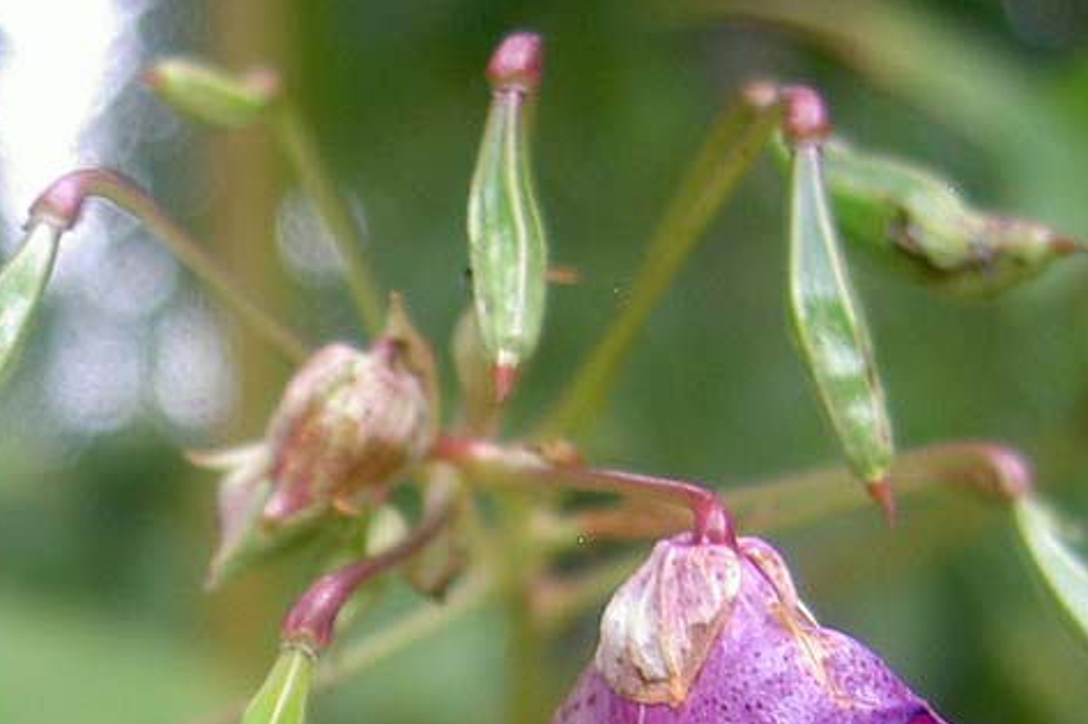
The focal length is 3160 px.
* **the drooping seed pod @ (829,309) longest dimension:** 0.023 meters
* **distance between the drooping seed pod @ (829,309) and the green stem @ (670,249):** 0.017 meters
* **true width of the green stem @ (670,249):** 0.002 meters
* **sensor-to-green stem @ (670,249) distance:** 0.186 meters
